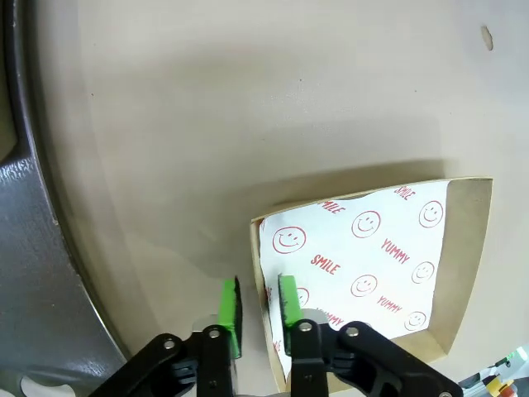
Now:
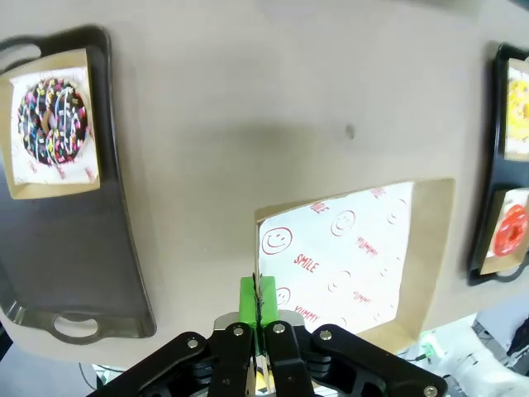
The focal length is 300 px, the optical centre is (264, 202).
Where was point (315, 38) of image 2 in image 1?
out of view
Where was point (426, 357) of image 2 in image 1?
[506, 360]
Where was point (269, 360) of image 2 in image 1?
on the gripper
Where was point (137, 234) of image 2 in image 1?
[98, 258]
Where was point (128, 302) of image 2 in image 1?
[110, 367]
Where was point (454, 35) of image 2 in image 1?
out of view
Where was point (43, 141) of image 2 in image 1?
out of view
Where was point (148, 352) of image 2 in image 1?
out of view
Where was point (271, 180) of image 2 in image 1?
[371, 123]
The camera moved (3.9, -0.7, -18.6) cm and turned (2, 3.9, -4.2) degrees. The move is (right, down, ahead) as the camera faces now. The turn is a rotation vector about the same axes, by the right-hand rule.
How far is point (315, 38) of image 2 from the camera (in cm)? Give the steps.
Match in image 1: out of view, so can't triangulate
Depth ≈ 28.6 cm
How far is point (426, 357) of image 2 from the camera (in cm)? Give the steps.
Match in image 1: (506, 360)
Lens distortion: too large to triangulate
Depth ≈ 66.2 cm
